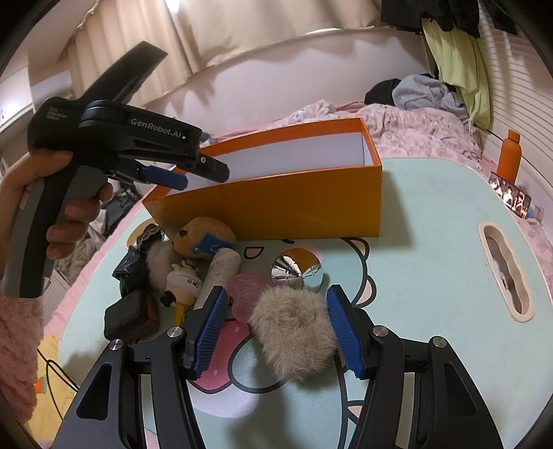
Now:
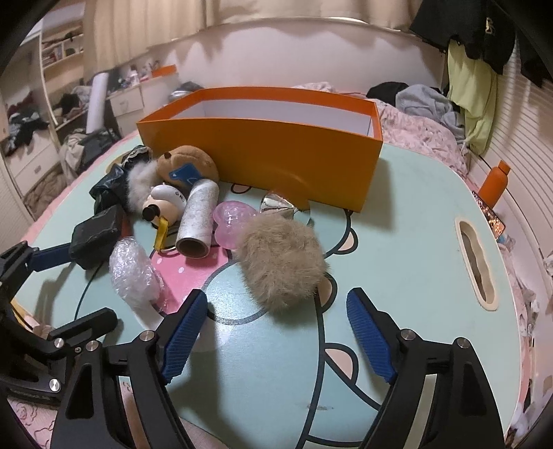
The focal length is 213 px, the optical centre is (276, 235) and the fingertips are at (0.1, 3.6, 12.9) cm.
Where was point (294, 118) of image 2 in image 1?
[291, 163]
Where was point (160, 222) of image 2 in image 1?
[177, 308]
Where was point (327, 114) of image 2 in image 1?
[325, 146]
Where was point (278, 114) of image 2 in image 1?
[277, 158]
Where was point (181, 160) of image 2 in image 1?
[199, 232]
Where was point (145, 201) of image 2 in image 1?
[163, 286]
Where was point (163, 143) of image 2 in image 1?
[174, 218]
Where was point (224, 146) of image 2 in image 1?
[234, 208]
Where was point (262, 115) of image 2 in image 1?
[261, 168]
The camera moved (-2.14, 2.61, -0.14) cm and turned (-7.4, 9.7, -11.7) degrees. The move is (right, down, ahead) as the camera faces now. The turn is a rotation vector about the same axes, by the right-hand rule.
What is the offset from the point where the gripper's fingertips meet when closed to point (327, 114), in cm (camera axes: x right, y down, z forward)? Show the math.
Same point in image 1: (325, 146)
Lens distortion: too large to triangulate
Depth ≈ 22.4 cm
Right of the camera ≈ 6.3 cm
Down from the camera ≈ -14.7 cm
From the fingertips = (right, down, depth) - fingertips = (6.3, -14.7, 22.4) - (0.1, 3.6, 12.9) = (6.2, -18.3, 9.5) cm
Is that point where the fingertips would close? no
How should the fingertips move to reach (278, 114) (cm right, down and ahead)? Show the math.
Same point in image 1: (277, 158)
Lens distortion: large, but it mostly cancels out here
With the camera's turn undone = (277, 158) rotated by (7.4, -9.7, 11.7) degrees = (260, 123)
Shift in x = 260 - 278 = -18 px
Pixels from centre = 260 - 276 = -16 px
Depth = (focal length · move right - pixels from centre · move ahead) / shift = (213 · (-2.14) - (-16) · (-0.14)) / (-18) = (-455.82 - 2.24) / (-18) = -458.06 / (-18) = 25.4 cm
Right of the camera ≈ 0.2 cm
Down from the camera ≈ -16.2 cm
From the fingertips = (right, down, depth) - fingertips = (0.2, -16.2, 25.4) - (0.1, 3.6, 12.9) = (0.1, -19.8, 12.5) cm
Is that point where the fingertips would close? no
